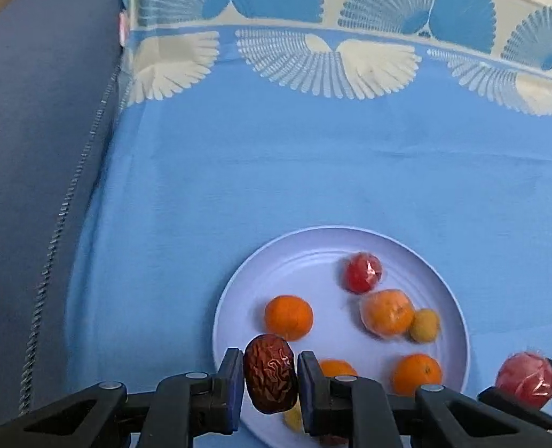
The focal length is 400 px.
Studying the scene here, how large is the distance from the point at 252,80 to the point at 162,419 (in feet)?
1.624

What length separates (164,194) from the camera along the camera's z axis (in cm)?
38.5

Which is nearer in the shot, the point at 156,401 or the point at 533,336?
the point at 156,401

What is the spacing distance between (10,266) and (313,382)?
23.4cm

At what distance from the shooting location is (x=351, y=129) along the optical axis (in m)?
0.455

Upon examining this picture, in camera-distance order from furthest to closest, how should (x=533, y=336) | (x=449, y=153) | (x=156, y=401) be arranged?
(x=449, y=153)
(x=533, y=336)
(x=156, y=401)

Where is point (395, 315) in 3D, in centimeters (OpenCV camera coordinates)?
(8.9, 6.7, 28.0)

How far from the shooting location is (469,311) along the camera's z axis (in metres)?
0.317

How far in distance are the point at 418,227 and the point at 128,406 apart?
0.340m

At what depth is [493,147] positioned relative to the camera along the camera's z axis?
1.484 ft

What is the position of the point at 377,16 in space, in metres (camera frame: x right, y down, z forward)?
(0.154, -0.321, 0.535)

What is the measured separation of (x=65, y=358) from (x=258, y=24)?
0.499 metres

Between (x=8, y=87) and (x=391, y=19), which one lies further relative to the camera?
(x=391, y=19)

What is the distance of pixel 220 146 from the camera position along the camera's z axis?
1.419ft

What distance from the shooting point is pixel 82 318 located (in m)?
0.293

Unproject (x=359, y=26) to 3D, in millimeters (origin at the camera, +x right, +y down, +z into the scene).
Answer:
(127, -305, 547)

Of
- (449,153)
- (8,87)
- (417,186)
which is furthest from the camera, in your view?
(449,153)

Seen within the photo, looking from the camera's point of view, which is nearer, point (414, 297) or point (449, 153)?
point (414, 297)

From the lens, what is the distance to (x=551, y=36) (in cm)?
53.6

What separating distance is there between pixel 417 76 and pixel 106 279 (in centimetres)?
48.7

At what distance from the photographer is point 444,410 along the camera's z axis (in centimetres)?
7.8

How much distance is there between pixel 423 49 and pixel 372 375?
0.509m

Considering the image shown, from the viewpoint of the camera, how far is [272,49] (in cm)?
54.2
